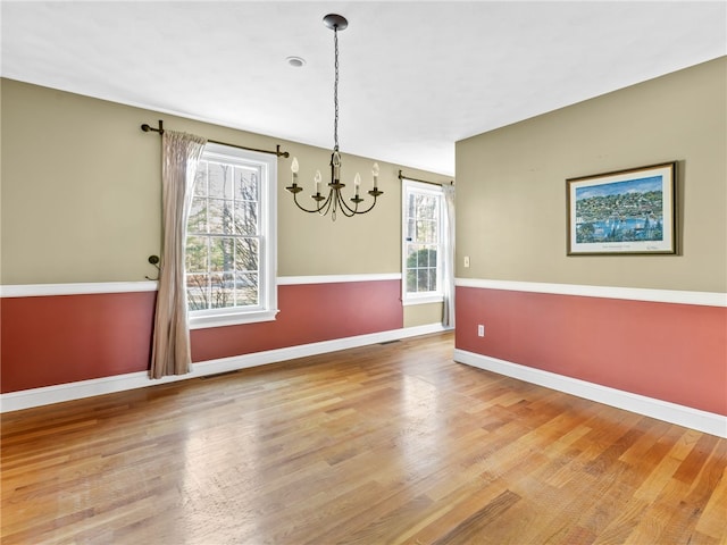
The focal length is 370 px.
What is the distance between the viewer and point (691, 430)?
2648 millimetres

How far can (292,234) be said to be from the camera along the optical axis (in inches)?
175

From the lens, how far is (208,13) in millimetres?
2150

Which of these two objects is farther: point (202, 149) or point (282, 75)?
point (202, 149)

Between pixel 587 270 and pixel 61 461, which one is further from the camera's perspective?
pixel 587 270

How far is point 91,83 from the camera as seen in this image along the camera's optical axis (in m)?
3.00

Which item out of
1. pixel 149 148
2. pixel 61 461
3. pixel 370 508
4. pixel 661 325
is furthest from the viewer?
pixel 149 148

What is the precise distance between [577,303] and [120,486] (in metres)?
3.61

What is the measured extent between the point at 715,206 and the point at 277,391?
369 centimetres

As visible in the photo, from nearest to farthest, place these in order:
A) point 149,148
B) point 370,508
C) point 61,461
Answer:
1. point 370,508
2. point 61,461
3. point 149,148

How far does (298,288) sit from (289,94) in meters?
2.19

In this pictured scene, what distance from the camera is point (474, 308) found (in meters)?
4.24

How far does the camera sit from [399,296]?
5.53 m

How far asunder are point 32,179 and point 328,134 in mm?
2717

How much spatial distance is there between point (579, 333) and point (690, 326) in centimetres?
78

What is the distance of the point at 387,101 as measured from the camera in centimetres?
333

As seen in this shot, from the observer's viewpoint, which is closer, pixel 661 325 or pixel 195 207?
pixel 661 325

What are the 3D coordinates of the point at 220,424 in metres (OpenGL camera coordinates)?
(-1.06, -1.13, -2.75)

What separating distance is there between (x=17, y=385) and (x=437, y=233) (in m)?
5.34

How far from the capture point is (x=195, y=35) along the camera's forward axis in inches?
93.0

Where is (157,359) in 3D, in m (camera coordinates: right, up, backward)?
(-1.94, -0.82, -3.48)

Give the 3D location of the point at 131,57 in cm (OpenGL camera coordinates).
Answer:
(-165, 153, -263)

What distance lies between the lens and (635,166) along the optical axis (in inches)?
116
